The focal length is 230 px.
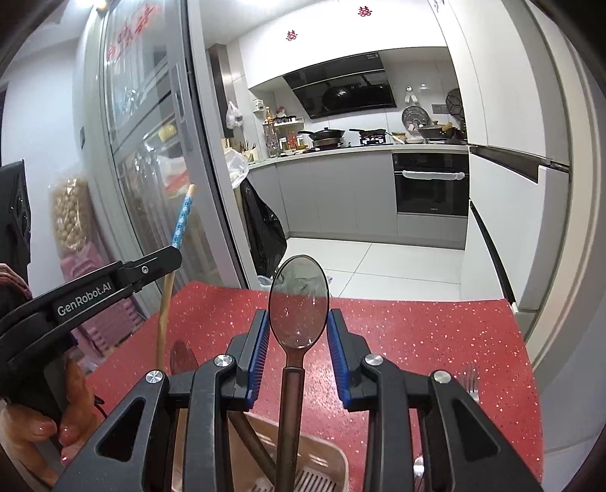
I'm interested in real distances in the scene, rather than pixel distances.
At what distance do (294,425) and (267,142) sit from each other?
2.424 m

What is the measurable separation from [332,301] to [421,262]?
1.308m

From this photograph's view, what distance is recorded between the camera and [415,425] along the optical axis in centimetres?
16.8

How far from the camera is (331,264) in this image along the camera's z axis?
168.9 centimetres

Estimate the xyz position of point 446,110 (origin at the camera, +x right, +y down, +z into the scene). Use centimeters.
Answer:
(127.8, -126.2, 137.4)

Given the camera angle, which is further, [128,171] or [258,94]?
[258,94]

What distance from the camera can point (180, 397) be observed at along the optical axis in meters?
0.061

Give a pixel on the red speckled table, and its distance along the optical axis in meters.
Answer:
[417, 340], 0.299 meters

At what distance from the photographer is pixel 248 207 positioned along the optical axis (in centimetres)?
83.9

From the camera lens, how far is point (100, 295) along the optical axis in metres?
0.075

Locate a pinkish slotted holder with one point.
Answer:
(321, 465)

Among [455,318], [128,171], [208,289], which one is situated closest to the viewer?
[455,318]

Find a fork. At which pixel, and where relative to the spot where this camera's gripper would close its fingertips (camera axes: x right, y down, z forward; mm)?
(470, 379), offset (218, 116, 74)

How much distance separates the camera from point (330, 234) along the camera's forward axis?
2.053 m

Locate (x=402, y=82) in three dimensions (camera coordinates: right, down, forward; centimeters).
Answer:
(91.9, -154.0, 144.1)

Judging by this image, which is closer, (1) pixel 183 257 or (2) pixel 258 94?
(1) pixel 183 257

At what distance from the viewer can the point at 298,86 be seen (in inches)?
68.00

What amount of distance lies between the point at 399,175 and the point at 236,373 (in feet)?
5.654

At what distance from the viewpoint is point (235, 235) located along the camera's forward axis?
1.732 ft

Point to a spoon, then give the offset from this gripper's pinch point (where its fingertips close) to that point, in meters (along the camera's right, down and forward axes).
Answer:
(298,299), offset (0.000, -0.015, -0.004)

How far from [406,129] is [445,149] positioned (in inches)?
23.96
